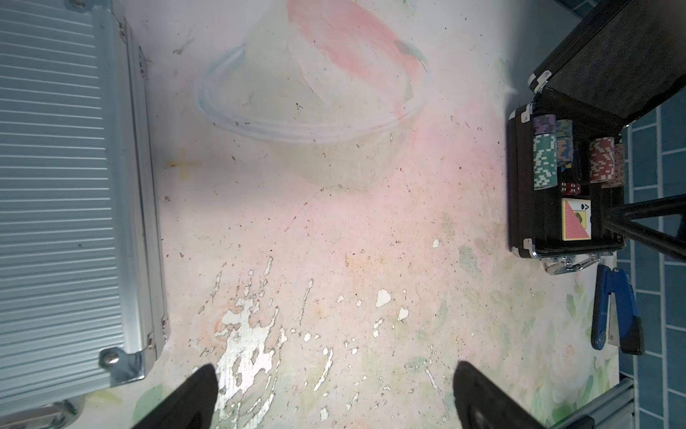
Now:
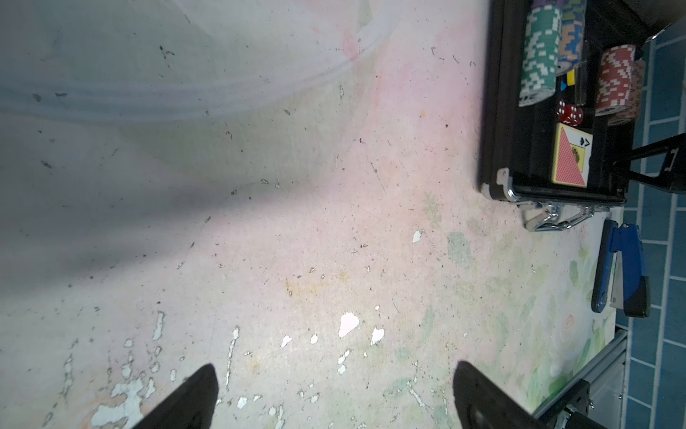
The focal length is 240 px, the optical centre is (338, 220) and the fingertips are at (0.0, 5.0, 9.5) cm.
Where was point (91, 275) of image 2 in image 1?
[240, 224]
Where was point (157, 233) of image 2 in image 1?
[277, 206]
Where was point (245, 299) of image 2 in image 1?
[319, 261]
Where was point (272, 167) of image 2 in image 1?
[345, 178]
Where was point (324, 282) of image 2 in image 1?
[369, 262]
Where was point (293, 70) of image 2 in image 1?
[363, 122]
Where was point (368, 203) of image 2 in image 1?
[403, 212]
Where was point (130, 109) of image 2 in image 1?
[276, 134]
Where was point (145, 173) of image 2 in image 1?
[277, 170]
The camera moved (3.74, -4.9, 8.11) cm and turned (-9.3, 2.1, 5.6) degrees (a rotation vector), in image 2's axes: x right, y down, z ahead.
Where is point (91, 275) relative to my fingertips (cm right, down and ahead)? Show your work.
Same point in image 1: (240, 224)
Lens distortion: small
Without the rotation = (240, 224) rotated by (9.3, -2.1, -5.6) degrees = (228, 195)
Parallax in x = 228 − 91 = 137 px
Pixels from centre = 228 − 338 = -110 px
Depth = (focal length × move right − pixels from centre × move ahead) ÷ parallax = (240 × 3.74 − (-110) × 8.11) ÷ 137 = (897.6 − (-892.1)) ÷ 137 = 1789.7 ÷ 137 = 13.1 cm
Right of the camera ≈ -13.5 cm
Down from the camera ≈ 2.8 cm
Offset = (right, down, depth) − fingertips = (-13.5, 2.8, 13.1) − (0.0, 5.0, 9.5) = (-13.5, -2.2, 3.6) cm
Between the fingers? no
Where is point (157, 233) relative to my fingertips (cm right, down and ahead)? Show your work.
Same point in image 1: (277, 206)
Lens distortion: small
Without the rotation = (277, 206) rotated by (9.3, -2.1, -5.6) degrees = (263, 173)
Parallax in x = 263 − 157 = 106 px
Pixels from centre = 263 − 338 = -75 px
Depth = (focal length × move right − pixels from centre × move ahead) ÷ parallax = (240 × 3.74 − (-75) × 8.11) ÷ 106 = (897.6 − (-608.25)) ÷ 106 = 1505.85 ÷ 106 = 14.2 cm
Right of the camera = (x − centre x) × depth ÷ focal length = (157 − 338) × 14.2 ÷ 240 = -10.7 cm
Down from the camera = (y − centre y) × depth ÷ focal length = (233 − 220) × 14.2 ÷ 240 = 0.8 cm
Offset = (right, down, depth) − fingertips = (-10.7, 0.8, 14.2) − (0.0, 5.0, 9.5) = (-10.7, -4.2, 4.7) cm
Between the fingers? no
